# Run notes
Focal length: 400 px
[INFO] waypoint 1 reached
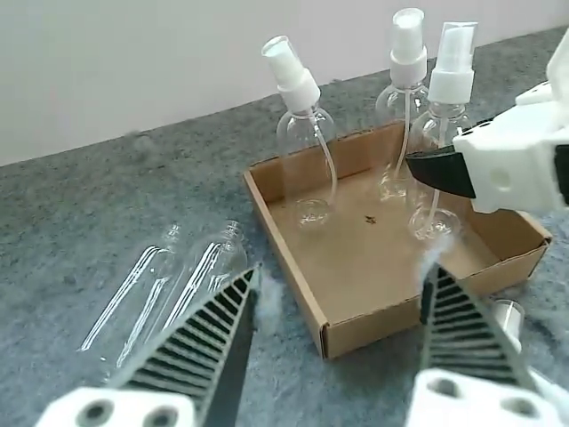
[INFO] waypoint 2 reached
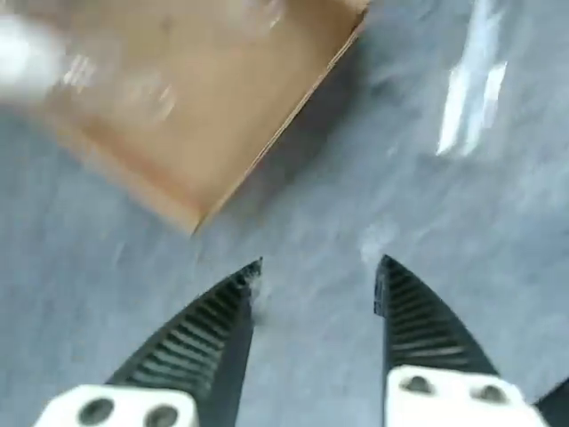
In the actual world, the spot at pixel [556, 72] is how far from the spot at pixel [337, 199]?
5.5 in
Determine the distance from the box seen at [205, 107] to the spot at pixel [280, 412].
8.4 in
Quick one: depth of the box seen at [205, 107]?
9.5 in
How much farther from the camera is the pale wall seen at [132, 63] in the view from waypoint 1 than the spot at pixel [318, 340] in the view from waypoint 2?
5.5 in
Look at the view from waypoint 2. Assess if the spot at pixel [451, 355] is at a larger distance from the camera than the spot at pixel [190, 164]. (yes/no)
no
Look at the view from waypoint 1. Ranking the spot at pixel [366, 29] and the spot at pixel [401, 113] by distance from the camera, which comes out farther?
the spot at pixel [366, 29]
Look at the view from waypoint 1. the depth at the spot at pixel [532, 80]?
17.6 in
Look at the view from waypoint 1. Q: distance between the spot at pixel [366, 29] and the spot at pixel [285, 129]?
10.2 in
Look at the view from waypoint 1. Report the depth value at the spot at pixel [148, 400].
2.9 in
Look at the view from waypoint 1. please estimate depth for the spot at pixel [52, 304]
11.8 in
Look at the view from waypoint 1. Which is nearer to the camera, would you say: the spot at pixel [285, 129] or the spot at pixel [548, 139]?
the spot at pixel [548, 139]
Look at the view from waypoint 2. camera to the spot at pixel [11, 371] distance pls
11.6 in
